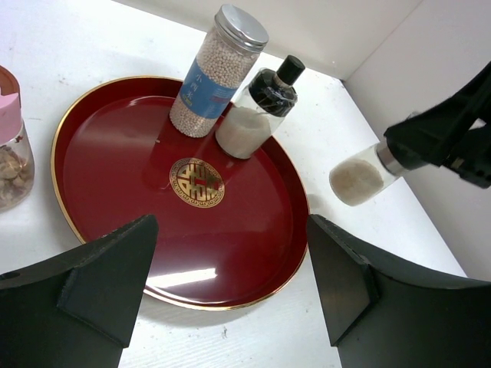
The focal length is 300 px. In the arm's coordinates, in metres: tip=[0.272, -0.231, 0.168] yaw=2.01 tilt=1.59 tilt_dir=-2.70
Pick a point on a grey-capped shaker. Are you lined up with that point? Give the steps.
Grey-capped shaker: pixel (358, 180)
Going straight down, the gripper lands at: (141, 309)
Offset right in the image ≈ 0.206 m
Offset up in the image ≈ 0.161 m
Image right, in the arm's axes = (cos(yaw), sin(yaw)) = (cos(2.01), sin(2.01)) = (-0.425, 0.905)
Image up, in the arm's axes = (-sin(yaw), cos(yaw)) = (-0.905, -0.425)
Move = offset right × image right + offset up × image up = 0.206 × (-0.425, 0.905) + 0.161 × (-0.905, -0.425) = (-0.233, 0.118) m
Target = tip + move = (0.272, -0.231) + (-0.233, 0.118) = (0.039, -0.113) m
Distance to move = √((-0.233)² + 0.118²) = 0.261 m
Lined up (within 0.02 m)? 0.261 ≥ 0.02, so no
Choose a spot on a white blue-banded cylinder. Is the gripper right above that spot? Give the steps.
White blue-banded cylinder: pixel (215, 77)
Going straight down, the gripper lands at: (141, 309)
Offset right in the image ≈ 0.003 m
Offset up in the image ≈ 0.214 m
Image right, in the arm's axes = (cos(yaw), sin(yaw)) = (cos(2.01), sin(2.01)) = (-0.425, 0.905)
Image up, in the arm's axes = (-sin(yaw), cos(yaw)) = (-0.905, -0.425)
Move = offset right × image right + offset up × image up = 0.003 × (-0.425, 0.905) + 0.214 × (-0.905, -0.425) = (-0.195, -0.088) m
Target = tip + move = (0.272, -0.231) + (-0.195, -0.088) = (0.077, -0.319) m
Distance to move = √((-0.195)² + (-0.088)²) = 0.214 m
Lined up (within 0.02 m)? 0.214 ≥ 0.02, so no
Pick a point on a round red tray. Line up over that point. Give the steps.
Round red tray: pixel (108, 169)
Going straight down, the gripper lands at: (141, 309)
Offset right in the image ≈ -0.063 m
Offset up in the image ≈ 0.127 m
Image right, in the arm's axes = (cos(yaw), sin(yaw)) = (cos(2.01), sin(2.01)) = (-0.425, 0.905)
Image up, in the arm's axes = (-sin(yaw), cos(yaw)) = (-0.905, -0.425)
Move = offset right × image right + offset up × image up = -0.063 × (-0.425, 0.905) + 0.127 × (-0.905, -0.425) = (-0.088, -0.111) m
Target = tip + move = (0.272, -0.231) + (-0.088, -0.111) = (0.184, -0.342) m
Distance to move = √((-0.088)² + (-0.111)²) = 0.142 m
Lined up already (within 0.02 m)? 0.142 ≥ 0.02, so no
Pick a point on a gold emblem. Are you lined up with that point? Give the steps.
Gold emblem: pixel (197, 182)
Going straight down, the gripper lands at: (141, 309)
Offset right in the image ≈ 0.033 m
Offset up in the image ≈ 0.152 m
Image right, in the arm's axes = (cos(yaw), sin(yaw)) = (cos(2.01), sin(2.01)) = (-0.425, 0.905)
Image up, in the arm's axes = (-sin(yaw), cos(yaw)) = (-0.905, -0.425)
Move = offset right × image right + offset up × image up = 0.033 × (-0.425, 0.905) + 0.152 × (-0.905, -0.425) = (-0.152, -0.035) m
Target = tip + move = (0.272, -0.231) + (-0.152, -0.035) = (0.120, -0.266) m
Distance to move = √((-0.152)² + (-0.035)²) = 0.156 m
Lined up (within 0.02 m)? 0.156 ≥ 0.02, so no
